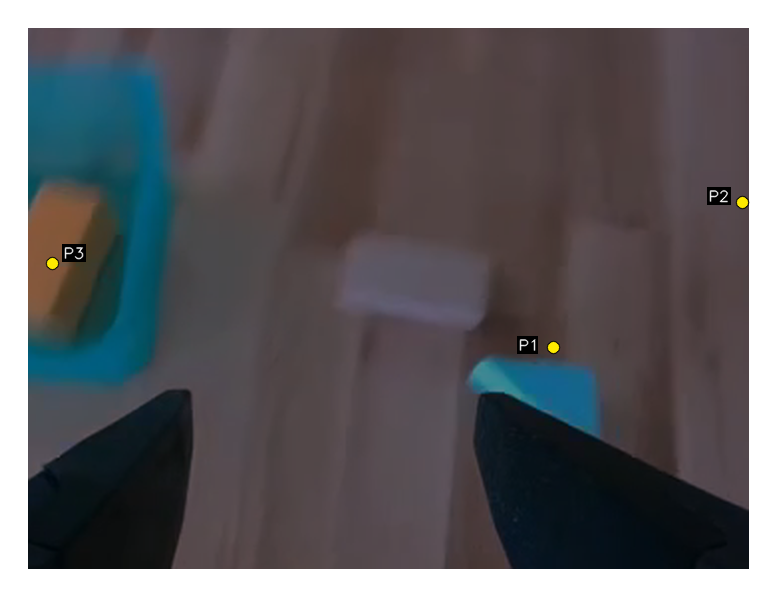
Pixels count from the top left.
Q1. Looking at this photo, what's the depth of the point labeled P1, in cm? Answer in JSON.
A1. {"estimate_cm": 28.9}

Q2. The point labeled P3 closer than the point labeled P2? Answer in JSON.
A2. {"estimate": true}

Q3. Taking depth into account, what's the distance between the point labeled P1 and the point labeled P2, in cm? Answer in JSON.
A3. {"estimate_cm": 11.7}

